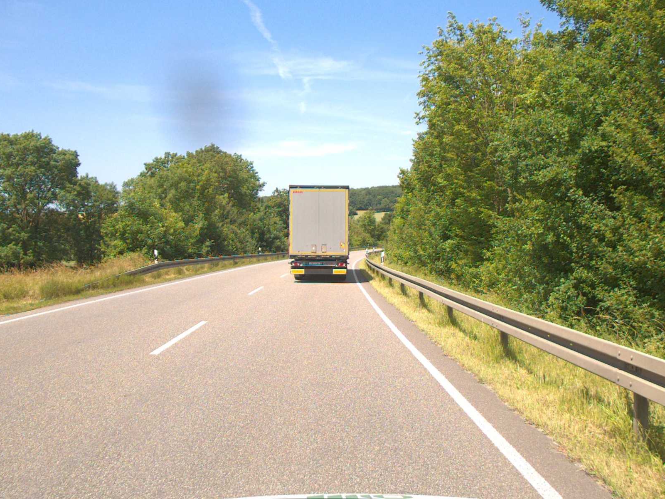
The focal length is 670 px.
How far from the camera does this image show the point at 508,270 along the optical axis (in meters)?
18.1

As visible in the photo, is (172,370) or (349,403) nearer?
(349,403)

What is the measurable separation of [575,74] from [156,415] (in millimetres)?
10418

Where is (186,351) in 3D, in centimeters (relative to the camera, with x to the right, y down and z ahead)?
(-213, 142, 979)

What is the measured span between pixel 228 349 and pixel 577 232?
24.9 ft

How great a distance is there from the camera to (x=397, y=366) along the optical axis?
8.77 metres

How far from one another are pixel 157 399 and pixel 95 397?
66cm

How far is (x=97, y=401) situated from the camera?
6.60 m

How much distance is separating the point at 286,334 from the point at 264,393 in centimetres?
462

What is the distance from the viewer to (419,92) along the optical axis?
25.1 metres

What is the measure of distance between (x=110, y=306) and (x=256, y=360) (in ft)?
29.2

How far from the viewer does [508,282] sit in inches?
693

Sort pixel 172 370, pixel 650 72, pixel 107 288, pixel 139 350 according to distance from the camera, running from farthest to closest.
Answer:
1. pixel 107 288
2. pixel 650 72
3. pixel 139 350
4. pixel 172 370

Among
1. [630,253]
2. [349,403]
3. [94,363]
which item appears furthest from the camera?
[630,253]

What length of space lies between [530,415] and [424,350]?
3.91 metres

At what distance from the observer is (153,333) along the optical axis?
457 inches

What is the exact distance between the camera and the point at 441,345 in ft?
34.4

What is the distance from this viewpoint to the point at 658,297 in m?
11.4

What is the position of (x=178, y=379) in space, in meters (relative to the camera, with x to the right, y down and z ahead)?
(-1.76, 1.41, 7.67)

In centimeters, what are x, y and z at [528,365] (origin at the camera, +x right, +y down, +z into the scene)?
(255, 144, 876)

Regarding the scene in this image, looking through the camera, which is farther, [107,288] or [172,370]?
[107,288]

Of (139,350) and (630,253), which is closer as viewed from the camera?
(139,350)

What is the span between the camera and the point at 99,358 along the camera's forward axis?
29.6 feet
